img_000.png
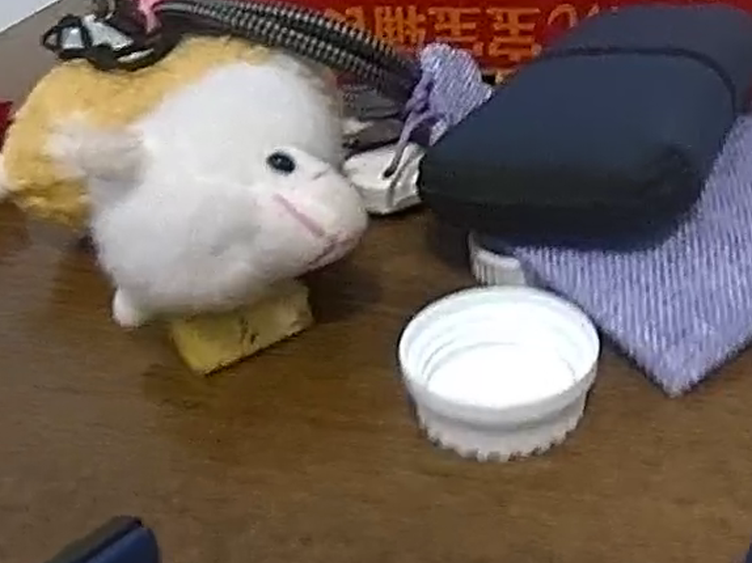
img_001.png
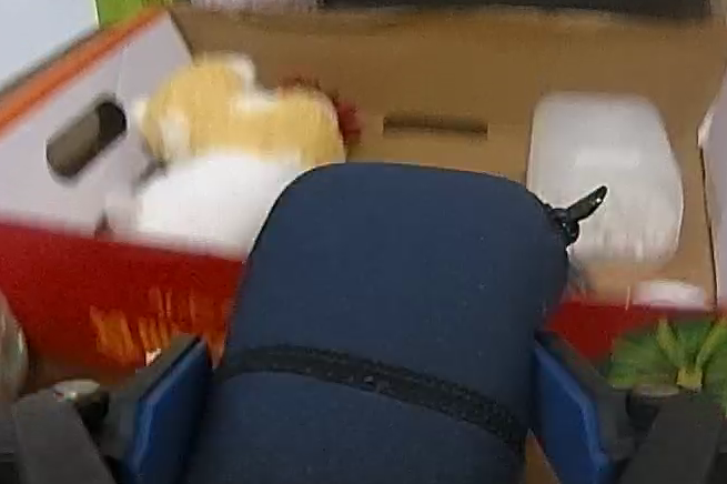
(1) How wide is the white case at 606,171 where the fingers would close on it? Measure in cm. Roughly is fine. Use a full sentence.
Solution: The white case at 606,171 is roughly 7 cm across.
